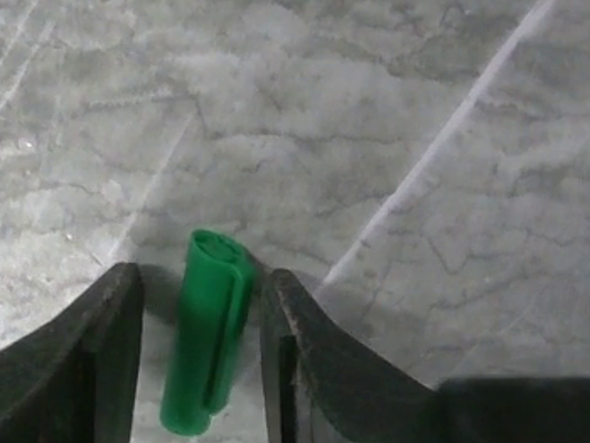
1. how big is the green cap at (218, 282) lengthwise
1. 14.1 cm
2. 7.8 cm
3. 4.3 cm
3
2. how wide would u say the green cap at (218, 282) is
1.3 cm
3. What's the distance to the green cap at (218, 282) from the camera position?
1. 33.9 cm
2. 14.6 cm
3. 22.2 cm
4. 9.6 cm
2
